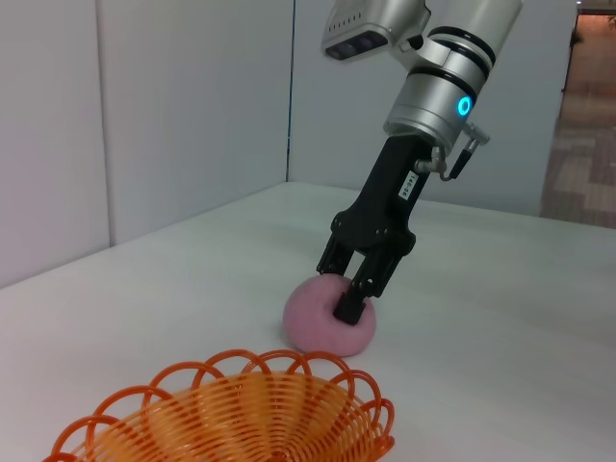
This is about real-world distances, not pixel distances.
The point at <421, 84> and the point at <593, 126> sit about 209.3 centimeters from each other.
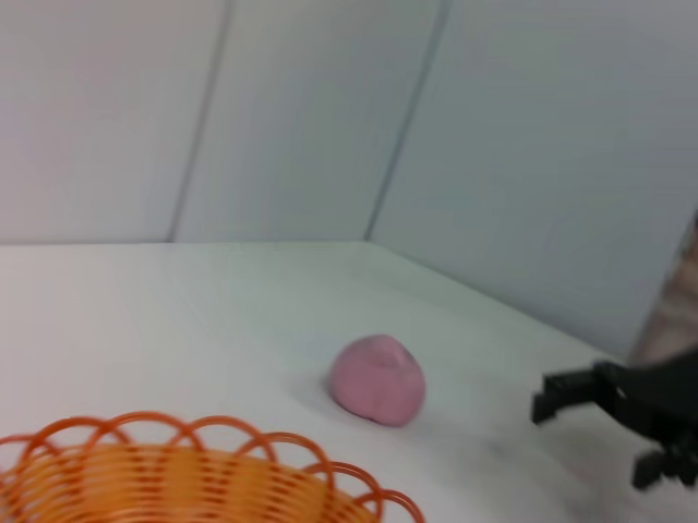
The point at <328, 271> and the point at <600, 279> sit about 34.6 centimeters from each other.
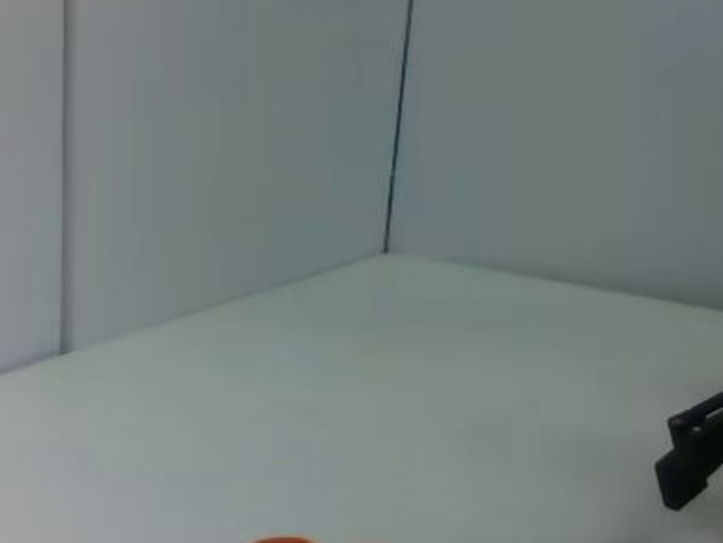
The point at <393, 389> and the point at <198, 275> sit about 17.7 centimeters from each other.
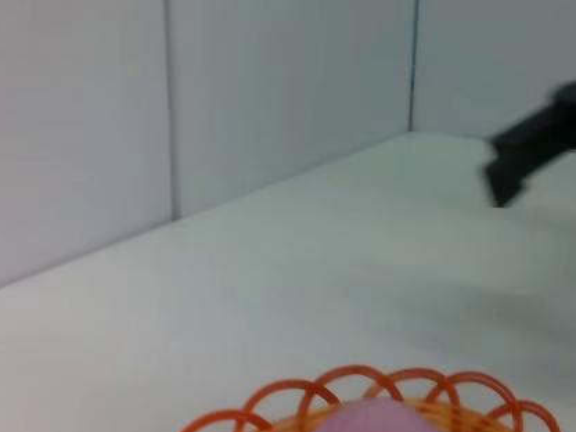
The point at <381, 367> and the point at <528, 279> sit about 15.5 centimeters from each other.
